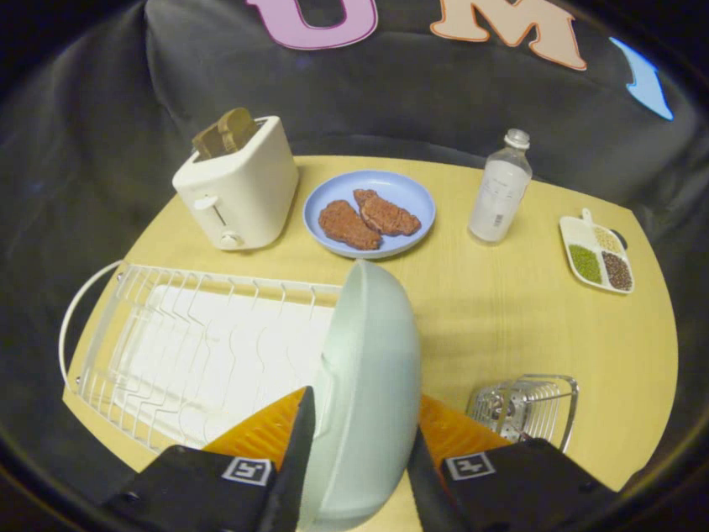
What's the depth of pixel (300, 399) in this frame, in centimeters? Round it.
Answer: 12 centimeters
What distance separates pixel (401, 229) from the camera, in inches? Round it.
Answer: 15 inches
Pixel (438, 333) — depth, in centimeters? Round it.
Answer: 29 centimeters
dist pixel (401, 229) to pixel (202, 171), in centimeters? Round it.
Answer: 29 centimeters
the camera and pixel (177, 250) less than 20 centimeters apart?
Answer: no
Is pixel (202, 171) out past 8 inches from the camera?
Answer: yes
